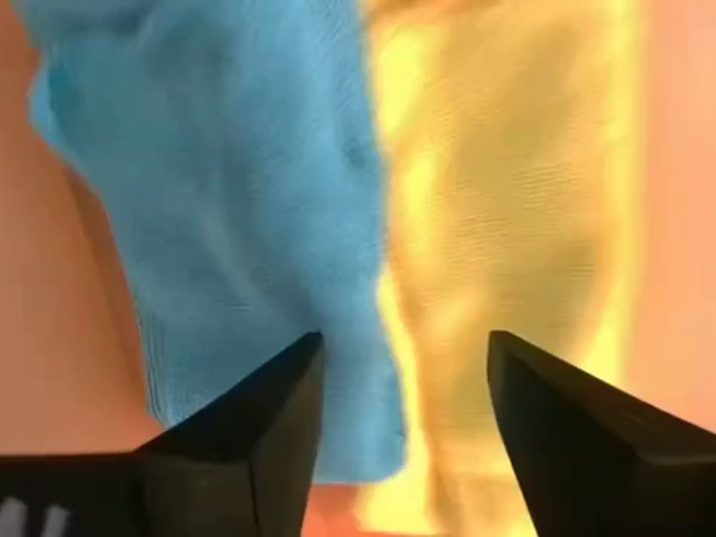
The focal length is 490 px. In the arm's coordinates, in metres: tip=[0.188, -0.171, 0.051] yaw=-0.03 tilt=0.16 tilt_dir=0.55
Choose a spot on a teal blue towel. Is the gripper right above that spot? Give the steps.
Teal blue towel: pixel (172, 96)
Where the gripper would land: (370, 274)
Gap right in the image ≈ -0.055 m
Gap up in the image ≈ 0.056 m
Image right, in the arm's axes = (cos(yaw), sin(yaw)) = (cos(-0.03), sin(-0.03)) = (1.000, -0.030)
Image up, in the arm's axes = (-sin(yaw), cos(yaw)) = (0.030, 1.000)
Move = gap right · image right + gap up · image up = -0.055 · (1.000, -0.030) + 0.056 · (0.030, 1.000) = (-0.053, 0.058) m
New position = tip + move = (0.188, -0.171) + (-0.053, 0.058) = (0.135, -0.113) m
Length of the move = √((-0.053)² + 0.058²) = 0.079 m
Lined up (within 0.02 m)? 0.079 ≥ 0.02, so no
